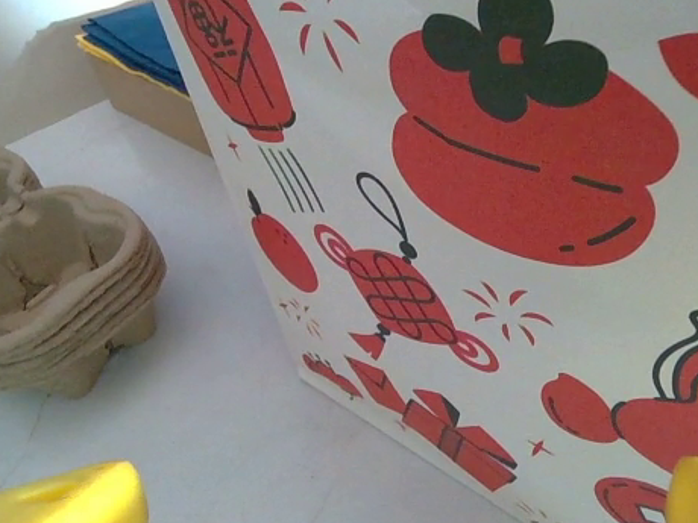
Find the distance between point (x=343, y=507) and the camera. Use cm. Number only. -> 26
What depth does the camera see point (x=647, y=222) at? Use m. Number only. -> 0.11
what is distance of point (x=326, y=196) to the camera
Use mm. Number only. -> 181
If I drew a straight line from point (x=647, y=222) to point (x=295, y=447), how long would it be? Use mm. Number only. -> 211
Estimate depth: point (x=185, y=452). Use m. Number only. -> 0.29
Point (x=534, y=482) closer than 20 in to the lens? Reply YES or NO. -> YES.
